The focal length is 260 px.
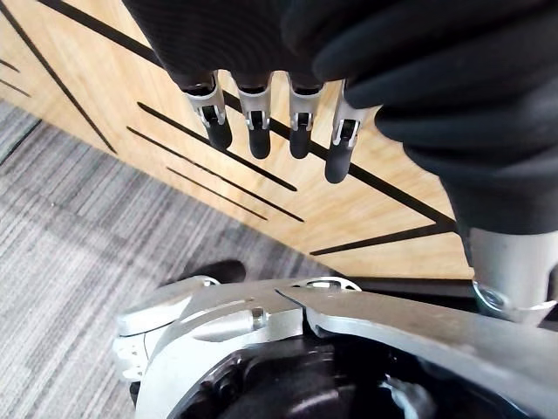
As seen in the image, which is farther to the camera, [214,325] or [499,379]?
[214,325]

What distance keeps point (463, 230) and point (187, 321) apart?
0.358 ft

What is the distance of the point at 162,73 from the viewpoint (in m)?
0.218

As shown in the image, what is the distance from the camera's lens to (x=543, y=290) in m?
0.074

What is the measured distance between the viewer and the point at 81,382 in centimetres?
47.6

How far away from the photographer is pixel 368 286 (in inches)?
20.52

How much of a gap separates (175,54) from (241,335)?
3.62 inches

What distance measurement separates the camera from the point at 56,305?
0.499m

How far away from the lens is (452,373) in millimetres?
63

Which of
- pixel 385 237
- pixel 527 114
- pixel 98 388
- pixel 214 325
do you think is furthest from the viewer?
pixel 98 388

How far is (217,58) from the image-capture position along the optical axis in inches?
2.87

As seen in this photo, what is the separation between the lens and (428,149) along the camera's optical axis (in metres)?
0.056

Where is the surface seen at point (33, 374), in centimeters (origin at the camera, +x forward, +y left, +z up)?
(46.4, 45.1, -28.0)

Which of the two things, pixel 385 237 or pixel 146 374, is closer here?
pixel 146 374

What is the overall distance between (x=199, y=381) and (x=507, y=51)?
4.70 inches

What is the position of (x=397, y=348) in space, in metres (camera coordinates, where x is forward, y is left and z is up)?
(0.075, -0.031, -0.037)

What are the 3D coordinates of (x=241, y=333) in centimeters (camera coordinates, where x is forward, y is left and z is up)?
(9.7, 1.6, -4.3)

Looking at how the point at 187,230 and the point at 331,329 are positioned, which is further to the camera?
the point at 187,230

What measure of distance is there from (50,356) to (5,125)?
49.3 centimetres

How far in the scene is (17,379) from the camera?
1.498 ft

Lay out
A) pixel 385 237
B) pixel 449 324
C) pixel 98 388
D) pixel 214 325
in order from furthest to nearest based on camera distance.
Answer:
pixel 98 388 > pixel 385 237 > pixel 214 325 > pixel 449 324

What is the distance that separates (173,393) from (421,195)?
0.654 ft

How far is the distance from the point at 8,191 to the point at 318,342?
0.737 m
